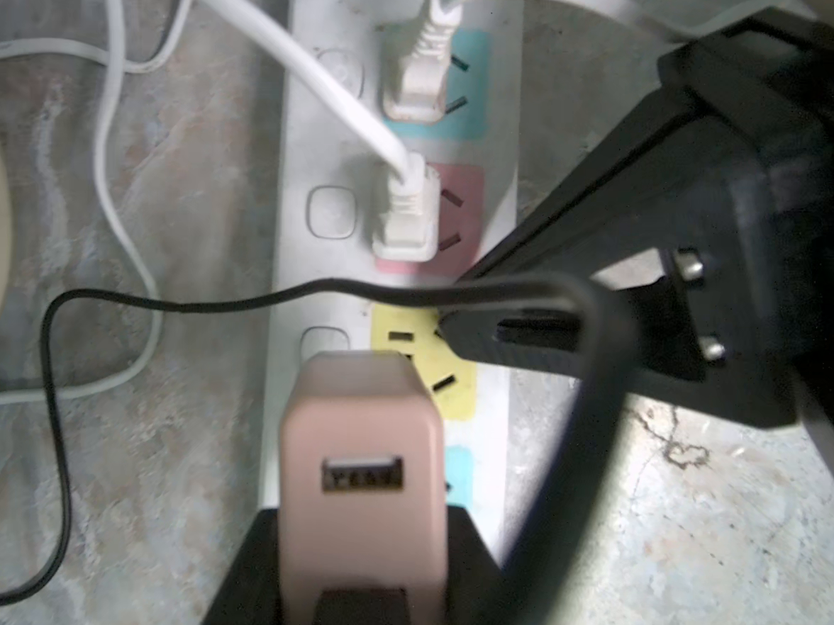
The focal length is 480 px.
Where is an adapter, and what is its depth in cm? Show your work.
Location: (362, 428)
Edges: (279, 513), (446, 513)
Size in the image = 446 - 279 = 167 px
True size: about 2.4 cm
Depth = focal length * true size / size in the image = 480 * 2.4 / 167 = 6.9 cm
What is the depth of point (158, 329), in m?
0.176
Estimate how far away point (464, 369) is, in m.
0.153
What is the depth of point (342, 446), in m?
0.067
